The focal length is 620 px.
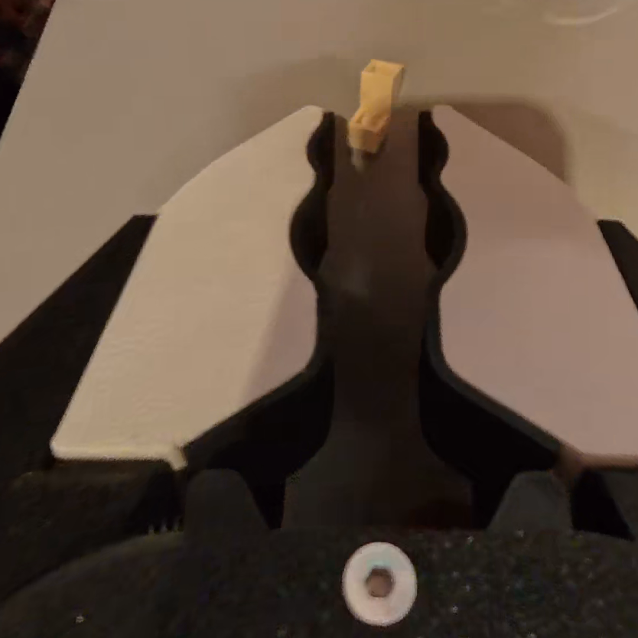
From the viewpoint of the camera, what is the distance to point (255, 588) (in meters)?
0.057

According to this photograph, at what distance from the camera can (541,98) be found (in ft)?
0.434

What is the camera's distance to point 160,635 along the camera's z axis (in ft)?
0.183

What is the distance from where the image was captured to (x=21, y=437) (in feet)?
0.237

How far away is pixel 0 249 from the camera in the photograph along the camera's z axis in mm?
176

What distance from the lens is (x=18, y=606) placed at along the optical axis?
0.190ft

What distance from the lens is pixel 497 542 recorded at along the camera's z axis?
58 millimetres

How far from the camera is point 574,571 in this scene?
56 mm

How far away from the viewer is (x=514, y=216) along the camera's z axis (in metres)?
0.092
